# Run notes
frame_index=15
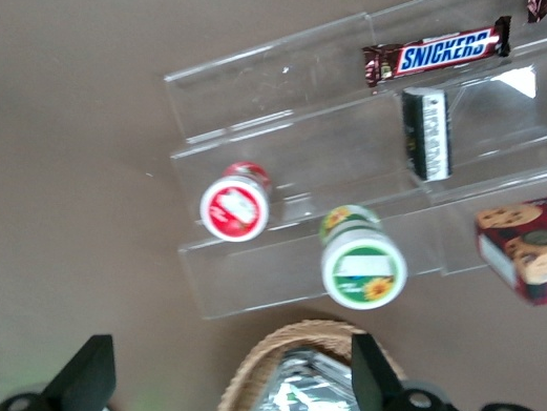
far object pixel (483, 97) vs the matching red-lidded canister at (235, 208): Pixel (483, 97).
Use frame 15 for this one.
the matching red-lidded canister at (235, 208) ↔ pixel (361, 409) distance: 23.0cm.
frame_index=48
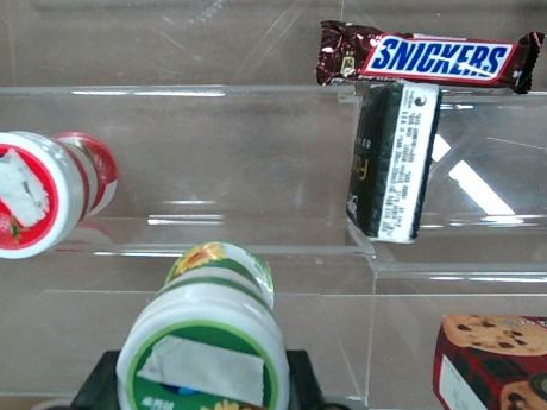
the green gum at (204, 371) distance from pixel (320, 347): 12.7cm.
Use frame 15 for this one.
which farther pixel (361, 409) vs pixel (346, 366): Pixel (346, 366).
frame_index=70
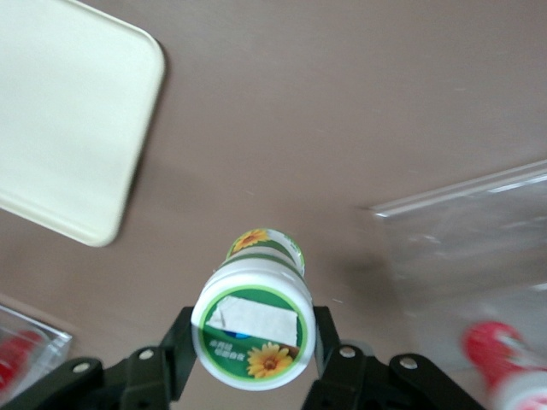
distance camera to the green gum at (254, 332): 13.5cm.
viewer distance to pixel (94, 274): 44.3cm.
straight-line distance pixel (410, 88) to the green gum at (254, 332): 31.5cm.
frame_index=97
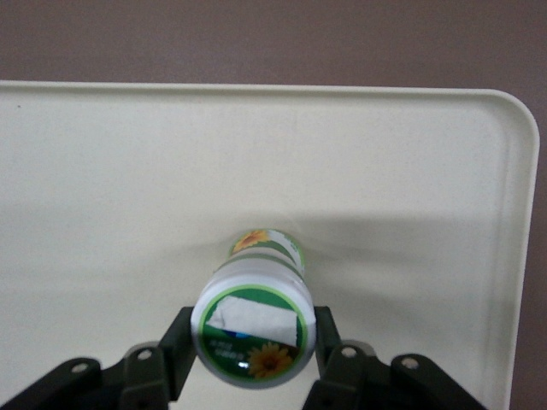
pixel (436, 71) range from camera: 21.2cm.
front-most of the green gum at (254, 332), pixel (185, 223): The green gum at (254, 332).
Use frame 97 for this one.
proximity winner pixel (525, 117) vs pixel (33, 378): Pixel (525, 117).
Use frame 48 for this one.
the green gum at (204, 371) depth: 13.1cm.
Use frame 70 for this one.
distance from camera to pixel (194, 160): 39.0cm.
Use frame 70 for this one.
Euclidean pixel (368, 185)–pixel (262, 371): 28.1cm.
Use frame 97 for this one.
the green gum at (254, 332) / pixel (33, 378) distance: 21.2cm.
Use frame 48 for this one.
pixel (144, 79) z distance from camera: 34.5cm.
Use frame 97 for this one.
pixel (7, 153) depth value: 22.2cm.
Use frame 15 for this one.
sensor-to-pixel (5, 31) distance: 46.9cm.
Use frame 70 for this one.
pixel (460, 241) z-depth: 38.4cm.
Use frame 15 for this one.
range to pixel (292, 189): 50.8cm.
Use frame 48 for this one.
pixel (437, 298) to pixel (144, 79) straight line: 25.5cm.
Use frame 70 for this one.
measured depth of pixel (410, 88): 34.8cm.
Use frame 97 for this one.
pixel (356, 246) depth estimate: 22.4cm.
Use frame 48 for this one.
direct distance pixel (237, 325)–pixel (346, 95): 21.1cm.
